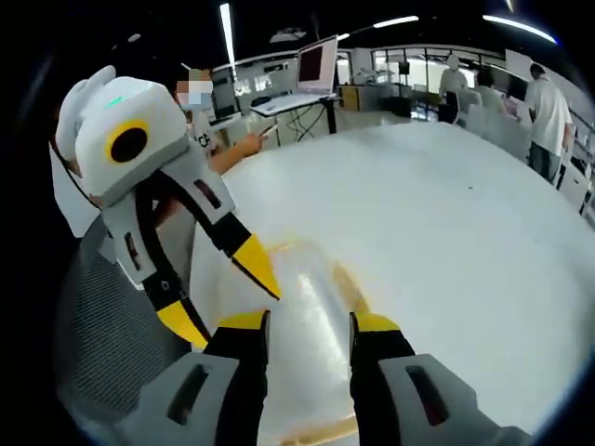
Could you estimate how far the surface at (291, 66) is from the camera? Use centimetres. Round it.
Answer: The depth is 393 centimetres.
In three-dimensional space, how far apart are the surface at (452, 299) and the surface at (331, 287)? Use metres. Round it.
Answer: About 0.16 metres.
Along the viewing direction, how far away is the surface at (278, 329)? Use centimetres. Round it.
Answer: About 20 centimetres from the camera.
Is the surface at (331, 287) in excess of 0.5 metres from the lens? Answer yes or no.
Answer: no
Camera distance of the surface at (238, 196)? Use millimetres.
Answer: I'd say 435 millimetres.
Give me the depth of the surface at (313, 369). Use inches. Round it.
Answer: Approximately 6 inches.
